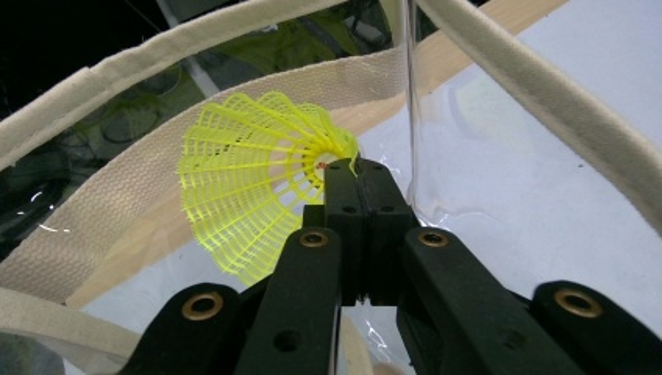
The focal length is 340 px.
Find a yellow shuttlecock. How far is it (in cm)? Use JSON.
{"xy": [263, 144], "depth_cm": 15.8}
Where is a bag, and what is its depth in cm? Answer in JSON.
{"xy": [478, 163], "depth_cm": 30.4}
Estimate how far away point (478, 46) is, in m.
0.09
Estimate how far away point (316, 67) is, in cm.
14.4
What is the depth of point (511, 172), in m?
0.29
